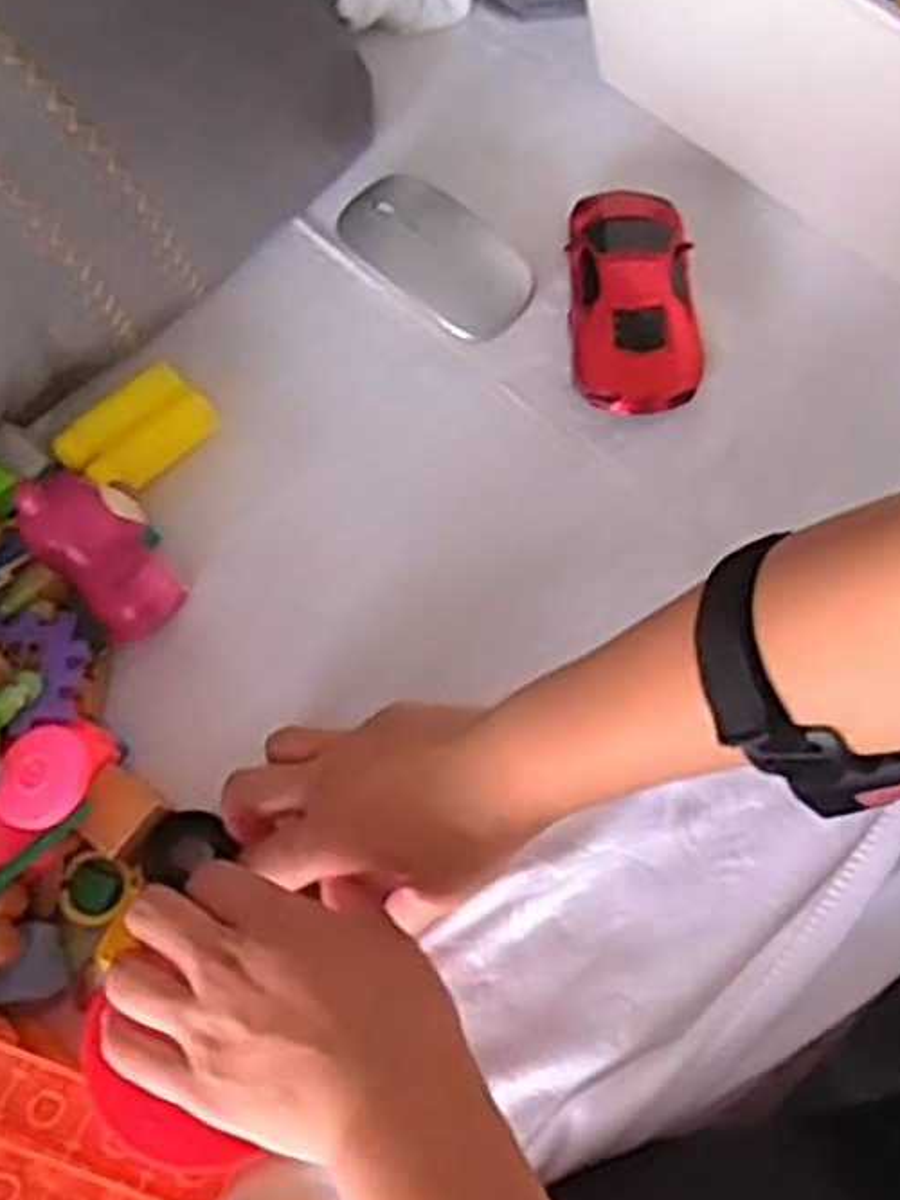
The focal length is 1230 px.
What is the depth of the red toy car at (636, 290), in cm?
61.6
